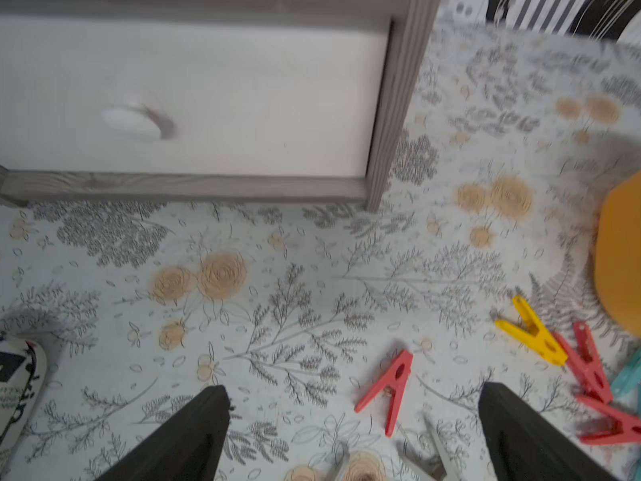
Is distance camera to the point at (x=481, y=209) smaller than 55 cm?

Yes.

From this vantage point, how far off is the red clothespin seen at (x=391, y=389) in centimeters? No need to be exact. Reply in plain English.

From the viewpoint of this photo, the red clothespin seen at (x=391, y=389) is 20 cm away.

If I drew a straight line from the point at (x=166, y=450) to the red clothespin seen at (x=391, y=389), how long would it be in centimeters? No need to be exact. Reply in plain English.

The point at (x=166, y=450) and the red clothespin seen at (x=391, y=389) sit about 16 cm from each other.

